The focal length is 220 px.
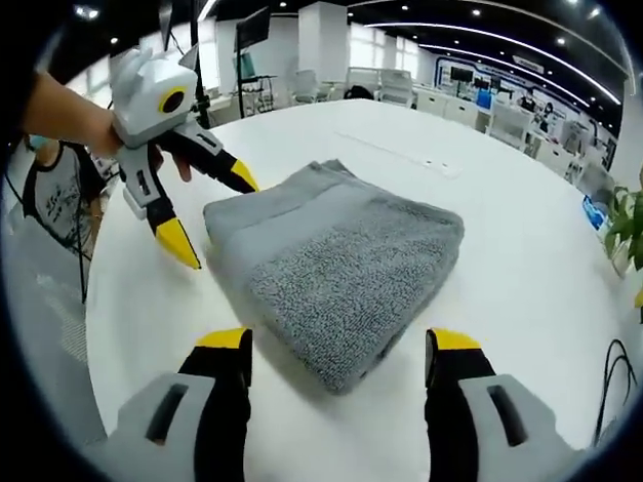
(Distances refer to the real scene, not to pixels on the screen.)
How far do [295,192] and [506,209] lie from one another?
31.9cm

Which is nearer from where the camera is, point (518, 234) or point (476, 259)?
point (476, 259)

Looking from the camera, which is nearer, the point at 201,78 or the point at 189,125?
the point at 189,125

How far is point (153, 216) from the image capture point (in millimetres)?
139

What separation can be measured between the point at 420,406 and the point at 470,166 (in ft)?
1.442

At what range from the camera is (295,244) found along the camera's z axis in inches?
6.14

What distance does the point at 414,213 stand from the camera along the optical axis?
17.4 cm

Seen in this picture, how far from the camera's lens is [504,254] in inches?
7.35

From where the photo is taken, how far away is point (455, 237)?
0.151 m

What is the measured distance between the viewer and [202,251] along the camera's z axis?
0.689ft

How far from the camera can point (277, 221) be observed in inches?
7.12

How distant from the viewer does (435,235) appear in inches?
6.02

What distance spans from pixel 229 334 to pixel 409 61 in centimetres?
743.1

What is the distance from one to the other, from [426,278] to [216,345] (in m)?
0.127

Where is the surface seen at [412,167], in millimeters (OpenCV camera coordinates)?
(156, -126, 334)

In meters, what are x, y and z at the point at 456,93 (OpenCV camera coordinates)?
(3.376, -3.718, 3.729)

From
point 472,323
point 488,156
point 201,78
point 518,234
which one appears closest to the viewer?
point 472,323
